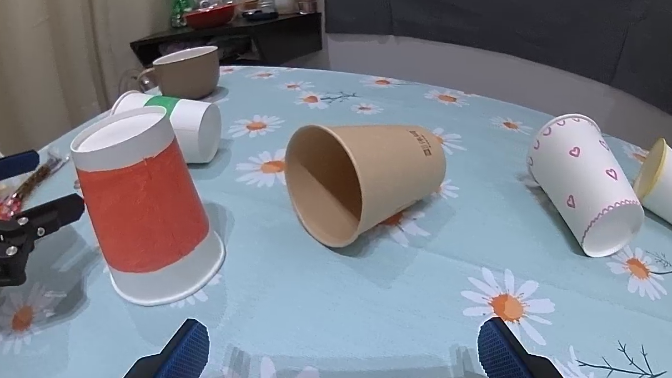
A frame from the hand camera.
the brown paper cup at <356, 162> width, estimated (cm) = 5.9
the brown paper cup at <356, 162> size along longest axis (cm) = 9.9
